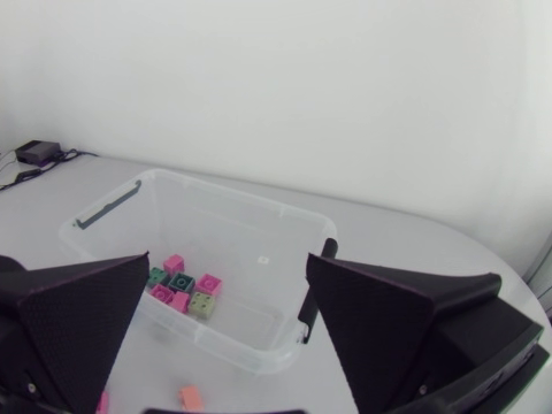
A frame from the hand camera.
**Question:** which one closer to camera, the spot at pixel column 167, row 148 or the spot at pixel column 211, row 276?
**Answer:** spot at pixel column 211, row 276

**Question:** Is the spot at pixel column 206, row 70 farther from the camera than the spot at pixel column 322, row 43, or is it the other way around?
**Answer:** spot at pixel column 206, row 70

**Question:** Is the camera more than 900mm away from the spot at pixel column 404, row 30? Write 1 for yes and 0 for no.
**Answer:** 0

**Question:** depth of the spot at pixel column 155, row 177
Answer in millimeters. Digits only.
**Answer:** 352

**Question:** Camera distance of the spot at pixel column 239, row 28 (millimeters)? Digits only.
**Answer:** 495

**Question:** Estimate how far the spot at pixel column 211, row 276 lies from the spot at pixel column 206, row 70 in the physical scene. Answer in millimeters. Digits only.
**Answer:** 480

